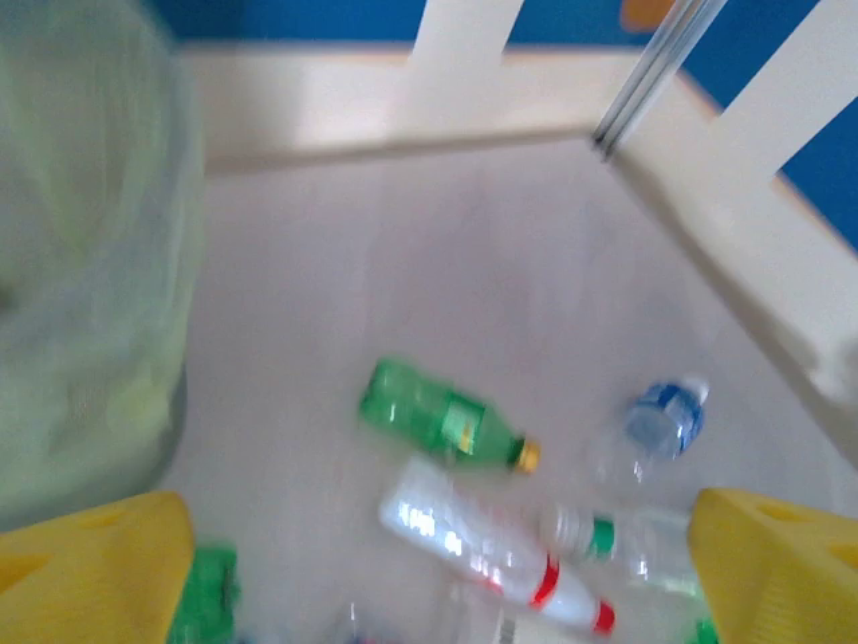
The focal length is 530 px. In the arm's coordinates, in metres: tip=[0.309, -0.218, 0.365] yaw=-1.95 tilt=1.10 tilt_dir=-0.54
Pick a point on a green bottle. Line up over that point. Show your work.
Green bottle: at (436, 413)
Spot straight below the gripper: below the image
Offset right in the image ≈ 0.088 m
Offset up in the image ≈ 0.165 m
Image right, in the arm's axes = (cos(yaw), sin(yaw)) = (cos(-1.95), sin(-1.95)) = (-0.370, -0.929)
Image up, in the arm's axes = (-sin(yaw), cos(yaw)) = (0.929, -0.370)
Move = offset right × image right + offset up × image up = 0.088 × (-0.370, -0.929) + 0.165 × (0.929, -0.370) = (0.121, -0.143) m
Target = tip + move = (0.309, -0.218) + (0.121, -0.143) = (0.430, -0.361) m
Length of the move = √(0.121² + (-0.143)²) = 0.187 m
Lined up before the move (within 0.02 m)? 0.187 ≥ 0.02, so no
